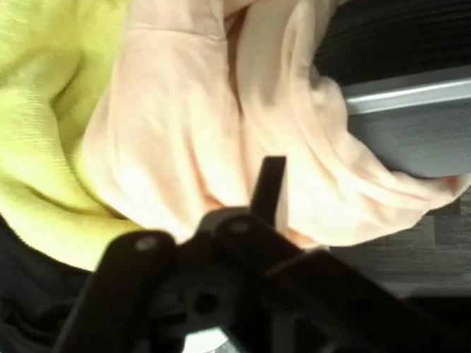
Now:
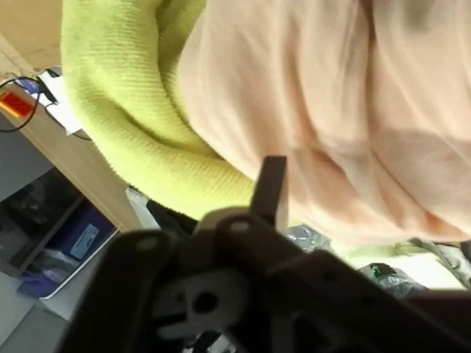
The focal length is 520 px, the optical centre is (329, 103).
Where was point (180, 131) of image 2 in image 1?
[84, 199]
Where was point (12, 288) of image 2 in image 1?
out of view
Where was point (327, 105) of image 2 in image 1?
[214, 160]
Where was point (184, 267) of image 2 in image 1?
on the gripper
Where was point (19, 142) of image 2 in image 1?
out of view
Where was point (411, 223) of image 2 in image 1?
hidden
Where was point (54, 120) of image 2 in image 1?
out of view
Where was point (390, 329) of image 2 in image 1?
on the gripper
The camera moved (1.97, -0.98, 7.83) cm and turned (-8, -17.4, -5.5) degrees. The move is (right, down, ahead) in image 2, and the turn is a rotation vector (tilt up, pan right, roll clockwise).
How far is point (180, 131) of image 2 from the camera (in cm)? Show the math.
Same point in image 1: (84, 199)
Lens distortion: small
Without the rotation = (84, 199) rotated by (8, 17.4, 5.5) degrees = (256, 106)
Parallax in x = 256 − 180 = 76 px
Pixels from centre = 256 − 329 = -73 px
Depth = (focal length × move right − pixels from centre × move ahead) / parallax = (520 × 1.97 − (-73) × 7.83) / 76 = (1024.4 − (-571.59)) / 76 = 1595.99 / 76 = 21.0 cm
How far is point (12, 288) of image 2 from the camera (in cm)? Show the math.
Same point in image 1: out of view, so can't triangulate
Depth by eye ≈ 345.1 cm
